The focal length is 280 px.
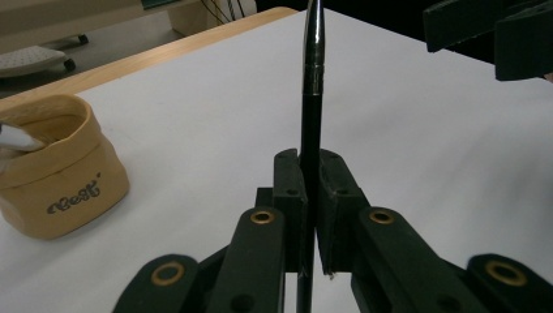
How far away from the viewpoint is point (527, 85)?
0.36 m

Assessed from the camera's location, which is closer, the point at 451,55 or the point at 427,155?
the point at 427,155

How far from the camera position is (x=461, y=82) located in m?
0.36

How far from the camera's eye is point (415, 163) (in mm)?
266

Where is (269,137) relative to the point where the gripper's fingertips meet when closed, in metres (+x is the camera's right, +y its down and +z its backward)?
(-0.018, -0.027, -0.179)

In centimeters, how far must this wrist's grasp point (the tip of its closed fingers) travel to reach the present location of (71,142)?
15.8

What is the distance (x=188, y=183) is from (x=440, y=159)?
23.6 cm

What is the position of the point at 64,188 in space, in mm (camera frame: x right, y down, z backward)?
(-144, 22, -190)

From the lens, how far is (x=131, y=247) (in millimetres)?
209

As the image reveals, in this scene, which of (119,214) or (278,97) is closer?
(119,214)

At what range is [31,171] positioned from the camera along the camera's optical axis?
0.17 meters

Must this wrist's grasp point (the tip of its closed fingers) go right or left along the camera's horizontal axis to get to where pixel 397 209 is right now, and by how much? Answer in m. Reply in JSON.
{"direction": "right", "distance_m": 0.089}

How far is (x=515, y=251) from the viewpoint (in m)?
0.20

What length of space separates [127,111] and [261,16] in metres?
0.37

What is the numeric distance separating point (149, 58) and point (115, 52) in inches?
61.76

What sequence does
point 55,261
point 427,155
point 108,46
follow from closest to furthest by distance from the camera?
point 55,261 → point 427,155 → point 108,46

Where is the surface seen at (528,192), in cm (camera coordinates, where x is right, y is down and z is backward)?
(21.6, 3.1, -24.1)

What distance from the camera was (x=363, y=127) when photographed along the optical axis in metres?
0.30

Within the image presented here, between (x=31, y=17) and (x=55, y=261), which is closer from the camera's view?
(x=55, y=261)

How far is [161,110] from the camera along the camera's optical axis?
32.5cm

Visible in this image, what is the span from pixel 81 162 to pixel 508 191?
0.34m

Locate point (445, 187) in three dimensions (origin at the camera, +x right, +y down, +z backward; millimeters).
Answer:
(147, 27, -246)

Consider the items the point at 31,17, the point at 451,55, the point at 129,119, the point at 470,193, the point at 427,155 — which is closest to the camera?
the point at 470,193

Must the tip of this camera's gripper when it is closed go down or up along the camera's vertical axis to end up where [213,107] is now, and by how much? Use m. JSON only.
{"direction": "up", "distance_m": 0.064}

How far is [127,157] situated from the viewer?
274mm

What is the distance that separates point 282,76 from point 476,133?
23.4 centimetres

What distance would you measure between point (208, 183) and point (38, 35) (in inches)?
52.47
